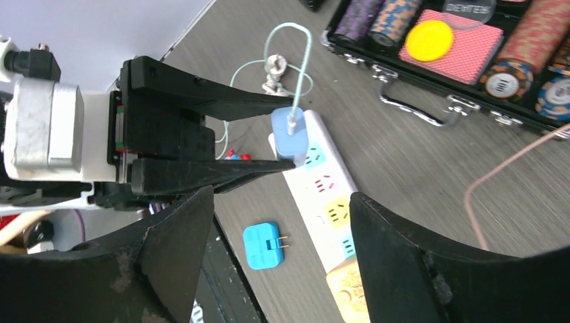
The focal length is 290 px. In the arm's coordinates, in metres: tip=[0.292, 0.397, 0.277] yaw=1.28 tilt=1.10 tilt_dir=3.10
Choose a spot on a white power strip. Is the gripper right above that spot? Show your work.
White power strip: at (319, 181)
Going straight down, the gripper lands at: (372, 203)
Gap right in the image ≈ -0.062 m
Gap up in the image ≈ 0.029 m
Image right, in the arm's axes = (cos(yaw), sin(yaw)) = (cos(1.28), sin(1.28)) = (0.287, 0.958)
Image up, in the arm's axes = (-sin(yaw), cos(yaw)) = (-0.958, 0.287)
Move = gap right · image right + gap up · image up = -0.062 · (0.287, 0.958) + 0.029 · (-0.958, 0.287) = (-0.046, -0.051) m
Target = tip + move = (0.292, 0.397) + (-0.046, -0.051) = (0.246, 0.346) m
Distance to move = √((-0.046)² + (-0.051)²) = 0.069 m
Lined up (within 0.02 m)? 0.069 ≥ 0.02, so no
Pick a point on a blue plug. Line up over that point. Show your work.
Blue plug: at (262, 239)
Going straight down, the gripper lands at: (372, 203)
Gap right in the image ≈ -0.159 m
Gap up in the image ≈ -0.051 m
Image right, in the arm's axes = (cos(yaw), sin(yaw)) = (cos(1.28), sin(1.28)) = (0.287, 0.958)
Image up, in the arm's axes = (-sin(yaw), cos(yaw)) = (-0.958, 0.287)
Move = gap right · image right + gap up · image up = -0.159 · (0.287, 0.958) + (-0.051) · (-0.958, 0.287) = (0.003, -0.167) m
Target = tip + move = (0.292, 0.397) + (0.003, -0.167) = (0.295, 0.230) m
Distance to move = √(0.003² + (-0.167)²) = 0.167 m
Already lined up (within 0.02 m)? 0.167 ≥ 0.02, so no
